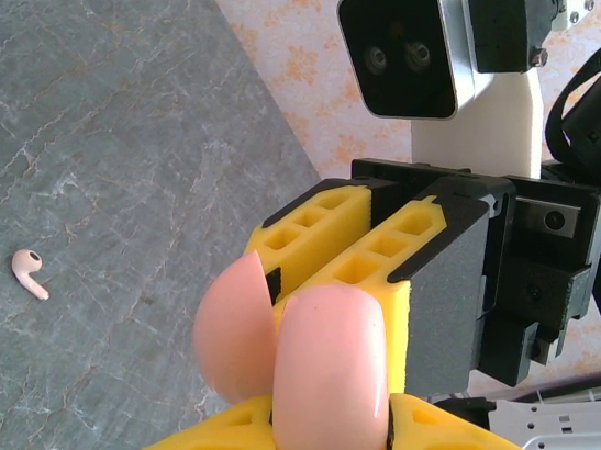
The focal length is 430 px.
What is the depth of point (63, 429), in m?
0.255
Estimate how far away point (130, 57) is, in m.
0.399
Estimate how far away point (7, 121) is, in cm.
28.8
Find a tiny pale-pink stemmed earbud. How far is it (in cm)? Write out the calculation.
Position in the image: (28, 271)
Opposite edges: (23, 250), (32, 294)
Span in pixels = √((32 - 23)² + (294 - 250)²) = 45 px
Real span ≈ 2.7 cm
Depth = focal length × real span / span in pixels = 430 × 2.7 / 45 = 25.8 cm
